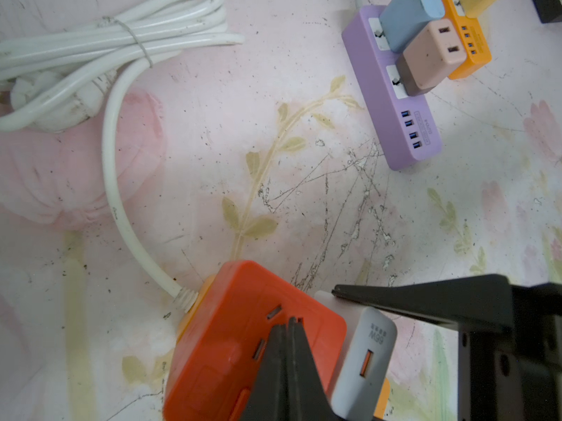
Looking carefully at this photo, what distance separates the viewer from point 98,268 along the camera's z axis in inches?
6.19

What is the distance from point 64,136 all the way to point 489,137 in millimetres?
466

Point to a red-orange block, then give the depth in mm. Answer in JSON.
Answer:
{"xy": [241, 316], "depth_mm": 96}

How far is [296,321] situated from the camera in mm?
94

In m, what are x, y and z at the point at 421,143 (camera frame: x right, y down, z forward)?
(0.140, -0.063, 0.231)

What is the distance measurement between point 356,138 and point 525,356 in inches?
7.70

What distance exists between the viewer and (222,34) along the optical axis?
198 millimetres

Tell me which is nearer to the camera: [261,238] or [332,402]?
[332,402]

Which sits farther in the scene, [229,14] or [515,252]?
[515,252]

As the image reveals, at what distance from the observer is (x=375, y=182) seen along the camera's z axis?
24.3 cm

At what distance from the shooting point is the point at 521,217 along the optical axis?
0.318m

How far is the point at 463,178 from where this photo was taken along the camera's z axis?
0.290 metres

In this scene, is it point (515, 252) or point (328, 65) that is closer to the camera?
point (328, 65)

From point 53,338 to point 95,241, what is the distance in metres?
0.056

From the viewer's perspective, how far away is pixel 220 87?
20.1 centimetres

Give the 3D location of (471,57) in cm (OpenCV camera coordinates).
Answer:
(23.6, -17.7, 28.3)

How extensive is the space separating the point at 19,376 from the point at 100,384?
1.60 inches

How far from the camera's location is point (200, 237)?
180mm
